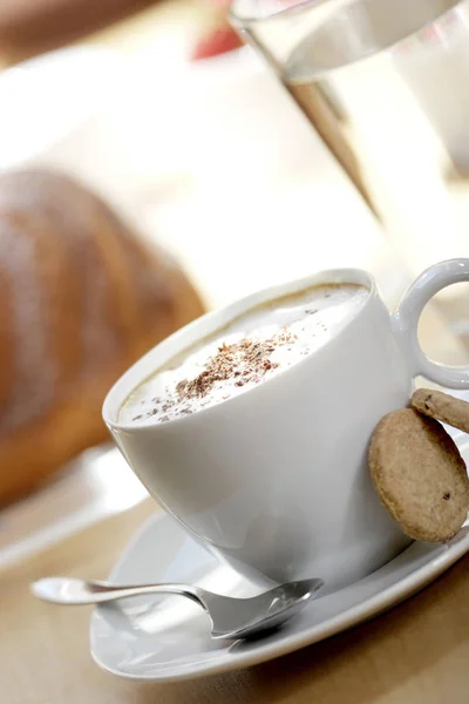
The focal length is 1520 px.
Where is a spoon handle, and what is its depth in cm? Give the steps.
Position in the image: (101, 591)
Opposite edges: (31, 589), (197, 591)
Size in pixels = √((197 - 31)² + (591 - 589)²) = 166 px
Real size ≈ 5.2 cm
Depth = focal length × real size / size in pixels = 1520 × 5.2 / 166 = 47.6 cm
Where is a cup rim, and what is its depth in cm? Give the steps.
Position in the image: (210, 329)
Opposite edges: (102, 406), (362, 270)
Size in pixels = √((362 - 102)² + (406 - 270)²) = 293 px
Real size ≈ 9.9 cm
Depth = focal length × real size / size in pixels = 1520 × 9.9 / 293 = 51.4 cm
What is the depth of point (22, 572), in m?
0.587
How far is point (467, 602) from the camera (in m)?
0.413
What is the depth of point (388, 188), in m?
0.513
